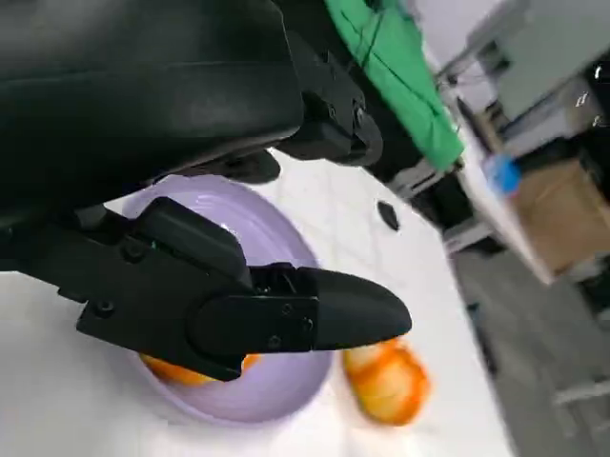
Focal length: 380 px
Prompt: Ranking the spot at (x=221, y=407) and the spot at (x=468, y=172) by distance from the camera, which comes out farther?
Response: The spot at (x=468, y=172).

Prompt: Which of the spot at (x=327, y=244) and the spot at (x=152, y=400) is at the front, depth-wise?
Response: The spot at (x=152, y=400).

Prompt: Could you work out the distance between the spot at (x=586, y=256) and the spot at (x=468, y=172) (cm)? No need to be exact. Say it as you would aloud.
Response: Fifty-three centimetres.

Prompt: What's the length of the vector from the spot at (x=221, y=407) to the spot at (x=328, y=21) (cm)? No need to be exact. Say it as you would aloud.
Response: Sixty-five centimetres.

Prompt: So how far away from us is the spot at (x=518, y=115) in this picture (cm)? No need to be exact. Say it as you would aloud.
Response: One hundred seven centimetres.

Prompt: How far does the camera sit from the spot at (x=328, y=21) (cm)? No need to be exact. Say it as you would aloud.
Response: Sixty-six centimetres.

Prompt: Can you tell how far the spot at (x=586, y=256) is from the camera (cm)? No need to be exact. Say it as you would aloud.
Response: One hundred sixteen centimetres.

